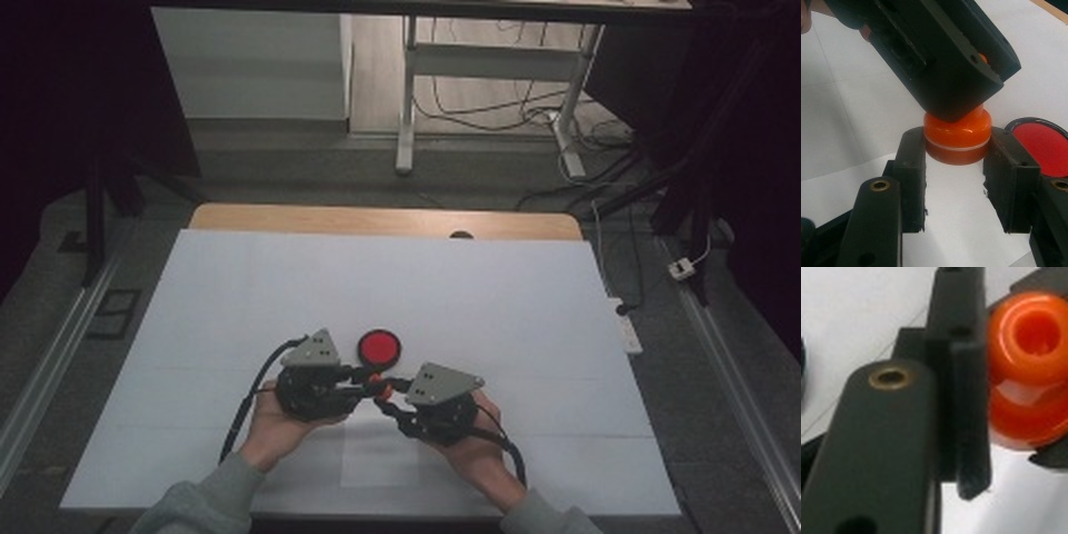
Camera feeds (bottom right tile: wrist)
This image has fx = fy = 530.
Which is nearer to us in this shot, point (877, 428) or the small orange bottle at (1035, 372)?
Point (877, 428).

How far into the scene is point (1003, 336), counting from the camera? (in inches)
3.9 inches.

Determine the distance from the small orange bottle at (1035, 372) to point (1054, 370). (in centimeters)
0.4 centimeters.

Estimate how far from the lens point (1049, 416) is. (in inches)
4.1 inches.

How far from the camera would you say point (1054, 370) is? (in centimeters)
9.8 centimeters.

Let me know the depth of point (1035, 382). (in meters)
0.099 meters.

